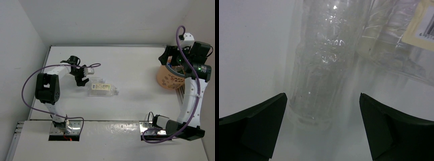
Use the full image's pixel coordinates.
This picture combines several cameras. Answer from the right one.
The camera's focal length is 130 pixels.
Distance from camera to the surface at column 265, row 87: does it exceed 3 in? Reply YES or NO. YES.
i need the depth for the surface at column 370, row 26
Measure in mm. 159 mm.
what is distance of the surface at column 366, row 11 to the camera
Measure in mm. 153 mm.
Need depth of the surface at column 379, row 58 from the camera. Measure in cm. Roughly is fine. 17 cm.
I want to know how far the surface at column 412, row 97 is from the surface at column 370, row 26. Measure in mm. 120 mm.
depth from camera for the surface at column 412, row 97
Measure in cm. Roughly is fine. 19 cm.
